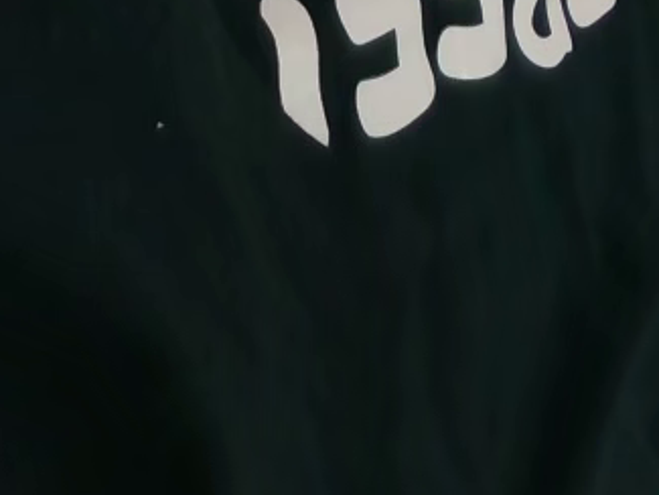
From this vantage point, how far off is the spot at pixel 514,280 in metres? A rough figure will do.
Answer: The camera is 0.29 metres from the spot at pixel 514,280.
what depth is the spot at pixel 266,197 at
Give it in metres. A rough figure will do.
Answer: About 0.23 metres.
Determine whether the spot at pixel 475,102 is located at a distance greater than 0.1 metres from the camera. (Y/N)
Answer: Y
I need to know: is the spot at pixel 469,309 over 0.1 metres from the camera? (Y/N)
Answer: Y
